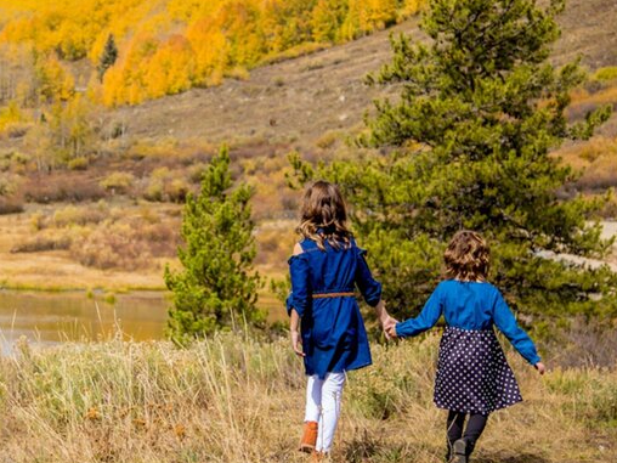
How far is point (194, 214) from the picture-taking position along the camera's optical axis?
18268 mm

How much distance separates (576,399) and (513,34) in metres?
6.74

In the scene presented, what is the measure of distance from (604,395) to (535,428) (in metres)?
1.10

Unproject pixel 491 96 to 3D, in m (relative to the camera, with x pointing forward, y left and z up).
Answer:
(13.16, -2.68, 2.03)

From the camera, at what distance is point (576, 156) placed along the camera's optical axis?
5058cm

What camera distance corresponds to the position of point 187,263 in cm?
1789

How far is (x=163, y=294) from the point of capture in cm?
3694

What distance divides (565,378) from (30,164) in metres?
72.0

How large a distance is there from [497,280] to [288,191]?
3977 cm

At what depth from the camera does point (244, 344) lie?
12631 millimetres

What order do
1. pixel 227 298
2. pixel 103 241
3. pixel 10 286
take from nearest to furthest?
pixel 227 298 < pixel 10 286 < pixel 103 241

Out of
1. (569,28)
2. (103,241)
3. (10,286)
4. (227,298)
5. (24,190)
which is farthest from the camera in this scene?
(569,28)

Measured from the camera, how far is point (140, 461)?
20.0 feet

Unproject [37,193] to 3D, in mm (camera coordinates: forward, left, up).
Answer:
(58822, 19137, 2610)

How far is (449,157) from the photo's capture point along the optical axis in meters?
13.5

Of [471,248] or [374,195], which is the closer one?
[471,248]

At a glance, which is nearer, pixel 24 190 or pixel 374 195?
pixel 374 195

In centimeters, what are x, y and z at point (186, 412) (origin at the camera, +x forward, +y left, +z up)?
(721, 103, -150)

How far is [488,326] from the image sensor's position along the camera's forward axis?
6.45 m

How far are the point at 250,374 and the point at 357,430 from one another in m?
2.48

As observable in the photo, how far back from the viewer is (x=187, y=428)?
6.81 m

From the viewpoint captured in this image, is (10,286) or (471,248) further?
(10,286)

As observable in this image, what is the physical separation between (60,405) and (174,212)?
4473 centimetres
